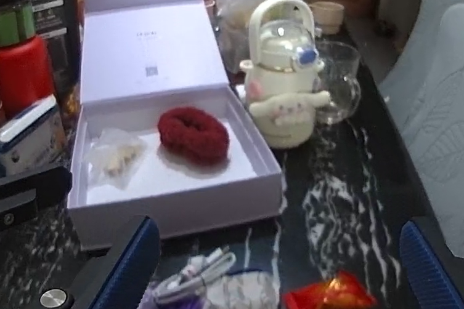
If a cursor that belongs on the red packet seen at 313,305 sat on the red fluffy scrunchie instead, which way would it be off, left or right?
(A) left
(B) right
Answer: (A)
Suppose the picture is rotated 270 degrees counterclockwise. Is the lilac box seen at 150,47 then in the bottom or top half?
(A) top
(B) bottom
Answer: (A)
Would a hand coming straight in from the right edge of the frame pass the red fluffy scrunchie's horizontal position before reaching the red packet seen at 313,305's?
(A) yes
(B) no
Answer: (B)
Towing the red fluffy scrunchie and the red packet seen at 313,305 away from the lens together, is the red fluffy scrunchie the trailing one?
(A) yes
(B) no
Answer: (B)
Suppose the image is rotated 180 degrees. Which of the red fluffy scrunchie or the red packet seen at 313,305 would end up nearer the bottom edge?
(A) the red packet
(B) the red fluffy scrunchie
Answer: (B)
